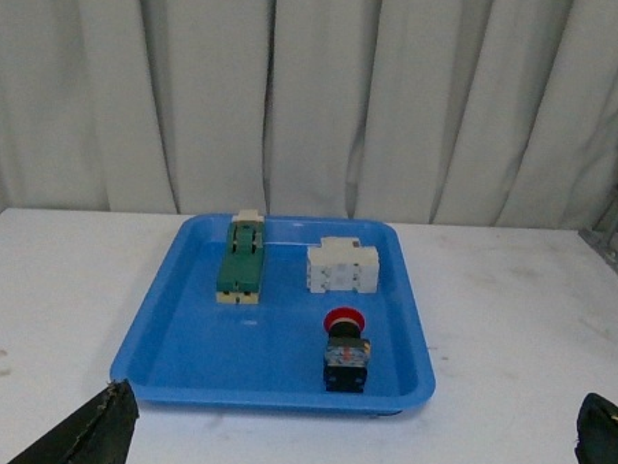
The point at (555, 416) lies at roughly 45.0 cm from the camera.
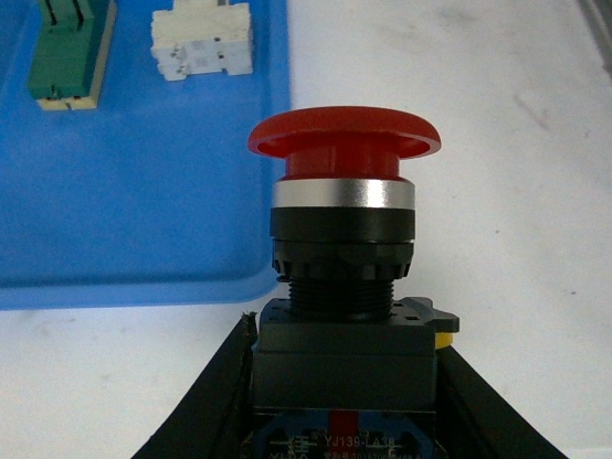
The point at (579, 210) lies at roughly 32.5 cm from the camera.
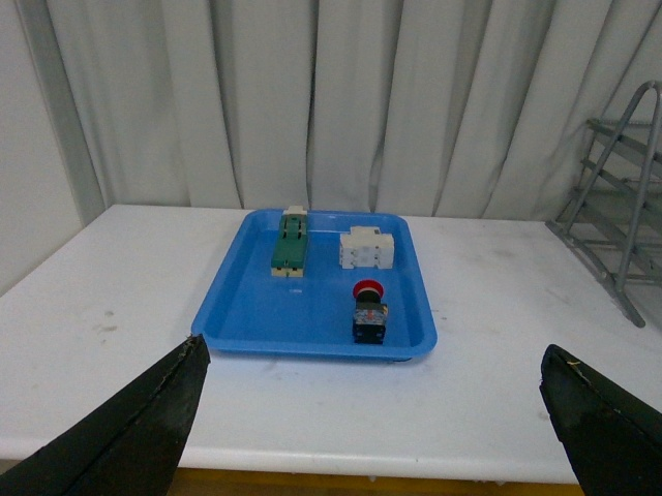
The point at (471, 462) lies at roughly 35.3 cm from the camera.
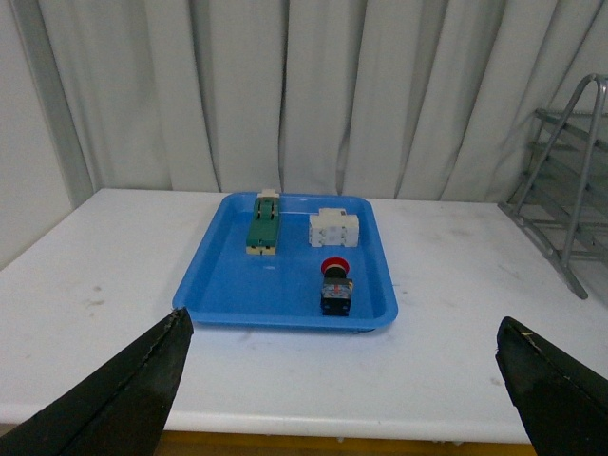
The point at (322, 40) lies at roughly 58.5 cm from the camera.
